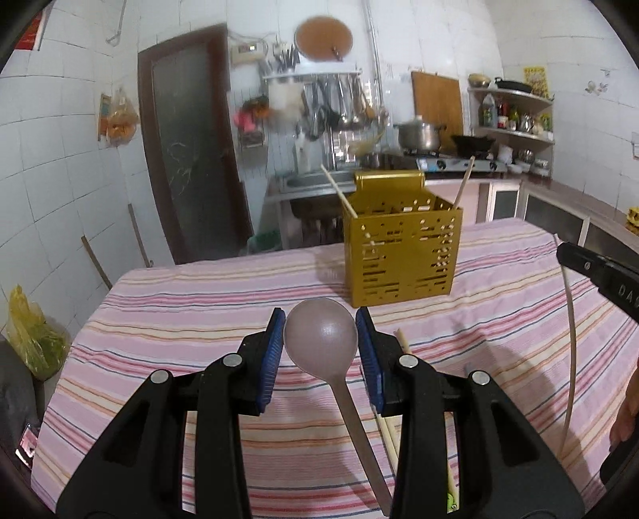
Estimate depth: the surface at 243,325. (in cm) 31.0 centimeters
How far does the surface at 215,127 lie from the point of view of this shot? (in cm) 129.1 centimeters
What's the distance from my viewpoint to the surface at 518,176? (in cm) 118.4 centimeters
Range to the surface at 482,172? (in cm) 114.3 centimeters
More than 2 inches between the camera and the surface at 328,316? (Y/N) Y
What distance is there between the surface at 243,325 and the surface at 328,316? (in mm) 230 millimeters
